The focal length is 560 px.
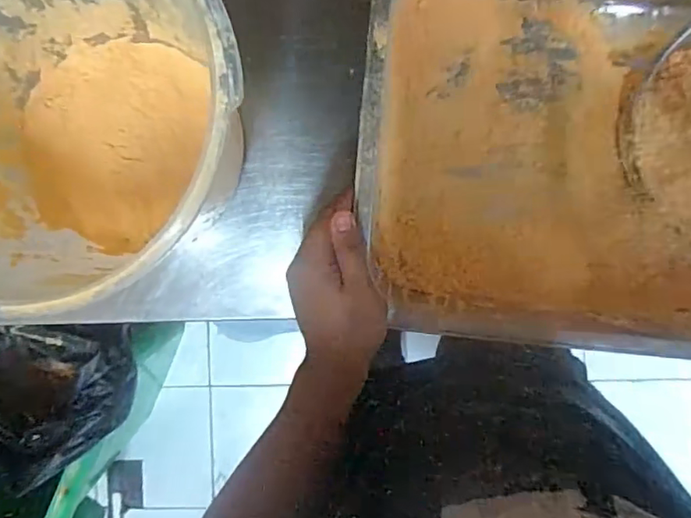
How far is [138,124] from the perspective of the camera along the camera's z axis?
1.667 feet

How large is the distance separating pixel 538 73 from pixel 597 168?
4.13 inches

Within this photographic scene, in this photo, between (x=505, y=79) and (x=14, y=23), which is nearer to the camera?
(x=14, y=23)

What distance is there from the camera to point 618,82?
543mm

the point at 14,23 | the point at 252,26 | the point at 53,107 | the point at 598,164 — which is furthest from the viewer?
the point at 252,26

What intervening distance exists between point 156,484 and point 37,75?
128.6 cm

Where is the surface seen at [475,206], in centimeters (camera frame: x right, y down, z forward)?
(12.2, -5.4, 55.2)

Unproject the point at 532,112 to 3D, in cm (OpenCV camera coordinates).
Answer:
(17.5, -14.3, 54.7)

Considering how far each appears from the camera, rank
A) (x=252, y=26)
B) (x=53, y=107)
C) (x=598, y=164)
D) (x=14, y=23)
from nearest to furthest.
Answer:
(x=14, y=23), (x=53, y=107), (x=598, y=164), (x=252, y=26)

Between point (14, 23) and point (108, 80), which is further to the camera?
point (108, 80)

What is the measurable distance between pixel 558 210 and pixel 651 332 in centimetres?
12.8

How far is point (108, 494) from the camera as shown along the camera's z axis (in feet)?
4.775

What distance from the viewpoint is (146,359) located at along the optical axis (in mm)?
1392

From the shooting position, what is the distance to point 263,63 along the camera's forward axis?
2.505 feet

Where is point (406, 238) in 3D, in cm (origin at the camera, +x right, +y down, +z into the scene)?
(5.5, -2.3, 54.4)

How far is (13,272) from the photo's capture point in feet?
1.451

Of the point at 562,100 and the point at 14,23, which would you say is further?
the point at 562,100

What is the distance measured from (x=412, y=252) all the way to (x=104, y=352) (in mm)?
514

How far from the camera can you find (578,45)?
0.539 m

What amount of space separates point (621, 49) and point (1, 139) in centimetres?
57.2

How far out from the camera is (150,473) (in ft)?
4.879

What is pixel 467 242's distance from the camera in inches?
21.65

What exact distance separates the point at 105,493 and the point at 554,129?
4.699 feet
